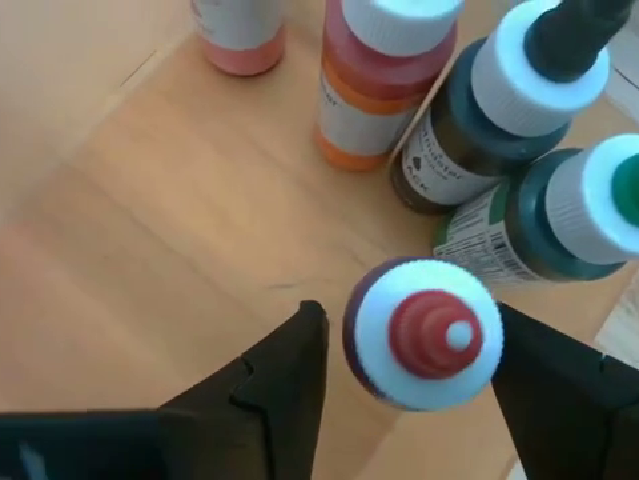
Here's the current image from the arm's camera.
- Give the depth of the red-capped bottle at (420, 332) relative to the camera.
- roughly 72 mm
